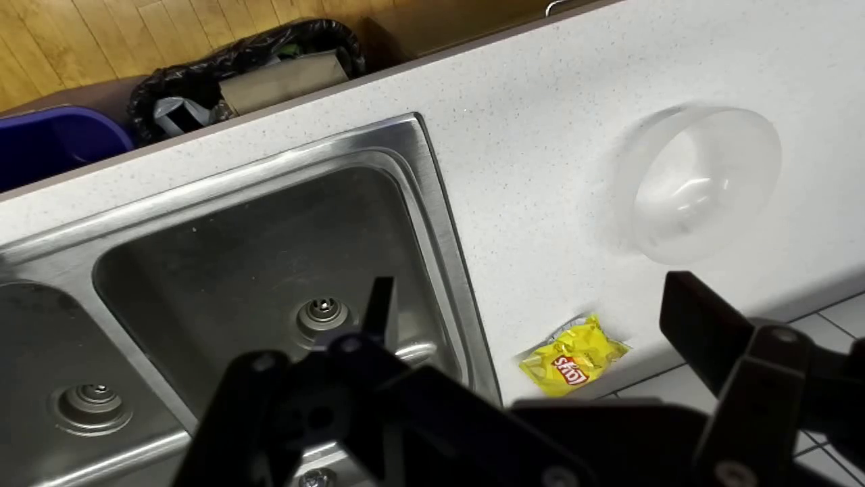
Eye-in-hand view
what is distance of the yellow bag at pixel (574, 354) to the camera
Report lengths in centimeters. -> Approx. 73.5 cm.
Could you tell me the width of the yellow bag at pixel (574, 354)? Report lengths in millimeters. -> Approx. 131 mm.
